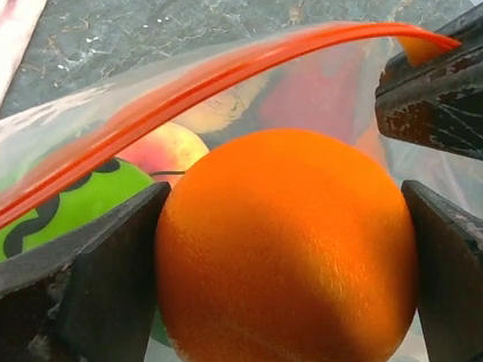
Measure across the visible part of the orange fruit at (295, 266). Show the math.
Actual size ≈ 6.5 cm
Edge pixels: (156, 273), (415, 261)
Size in the image = √((415 − 156)² + (273 − 261)²) = 259 px
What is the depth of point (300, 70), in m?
0.412
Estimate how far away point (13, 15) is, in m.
0.308
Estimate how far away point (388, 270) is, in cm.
10.6
